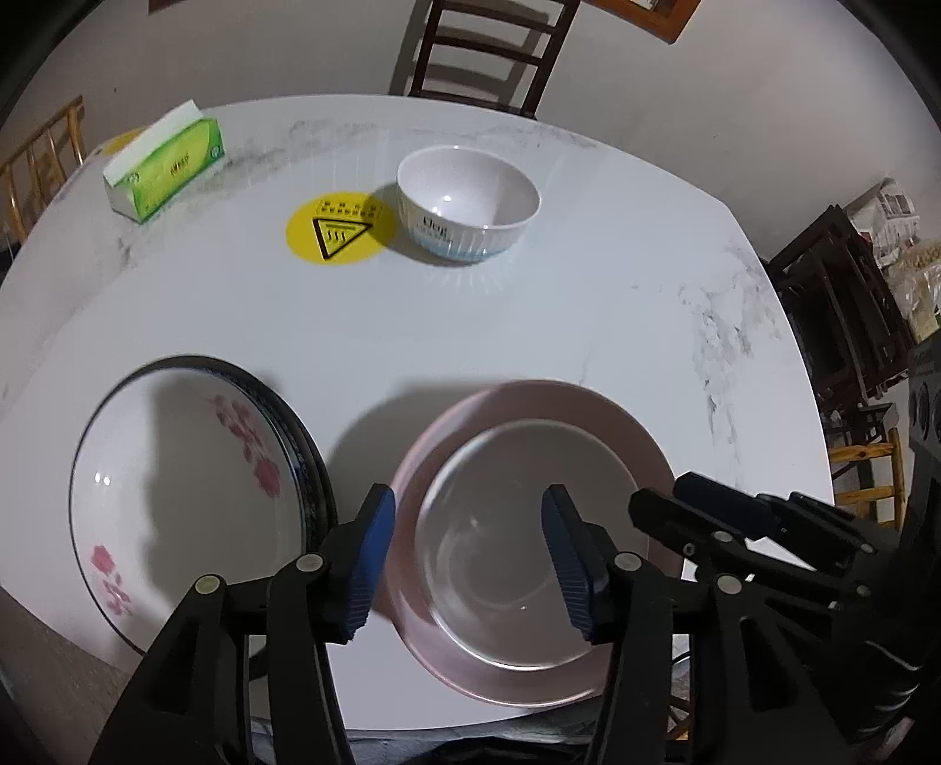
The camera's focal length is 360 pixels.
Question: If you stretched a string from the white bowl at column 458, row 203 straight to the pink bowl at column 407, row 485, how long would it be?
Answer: 0.271 m

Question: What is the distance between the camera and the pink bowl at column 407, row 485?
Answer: 0.144 m

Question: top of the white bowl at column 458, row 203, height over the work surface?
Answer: 0.063 m

